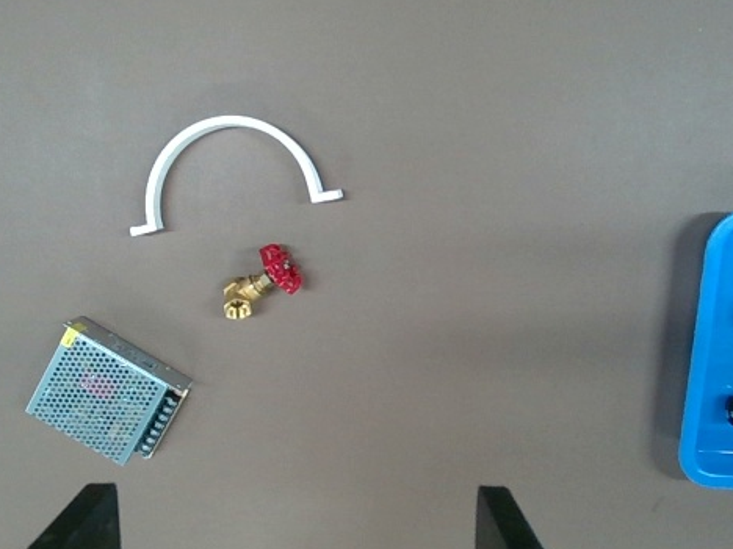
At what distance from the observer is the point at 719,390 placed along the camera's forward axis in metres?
0.603

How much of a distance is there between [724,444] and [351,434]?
0.369 metres

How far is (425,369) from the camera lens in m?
0.599

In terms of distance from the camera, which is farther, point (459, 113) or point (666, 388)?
point (666, 388)

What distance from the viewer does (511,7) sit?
1.813ft

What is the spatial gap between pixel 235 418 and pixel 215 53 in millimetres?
352

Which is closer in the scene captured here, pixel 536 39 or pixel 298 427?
pixel 536 39

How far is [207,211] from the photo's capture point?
575 millimetres

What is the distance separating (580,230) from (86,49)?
49.0 centimetres

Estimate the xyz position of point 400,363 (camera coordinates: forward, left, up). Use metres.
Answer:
(0.598, -0.032, -0.088)

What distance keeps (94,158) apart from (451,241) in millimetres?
348

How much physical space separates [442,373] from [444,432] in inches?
2.44

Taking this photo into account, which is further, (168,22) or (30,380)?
(30,380)

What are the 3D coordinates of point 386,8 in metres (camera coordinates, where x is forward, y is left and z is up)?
(0.551, -0.017, 0.239)

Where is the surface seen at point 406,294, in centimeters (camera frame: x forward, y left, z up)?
(58.8, -3.8, -2.0)

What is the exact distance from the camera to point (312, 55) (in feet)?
1.824

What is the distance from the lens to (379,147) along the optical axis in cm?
56.8

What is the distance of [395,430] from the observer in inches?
23.93

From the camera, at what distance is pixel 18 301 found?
0.585 m

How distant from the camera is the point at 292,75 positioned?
558 mm

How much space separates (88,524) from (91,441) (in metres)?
0.513
